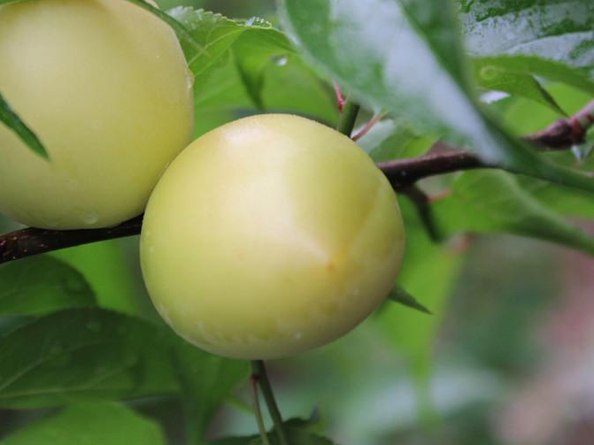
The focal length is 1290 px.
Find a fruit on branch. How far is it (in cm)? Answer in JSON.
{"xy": [269, 238], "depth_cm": 20.4}
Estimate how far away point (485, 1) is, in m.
0.223
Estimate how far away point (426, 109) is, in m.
0.165
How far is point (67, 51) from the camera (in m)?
0.212
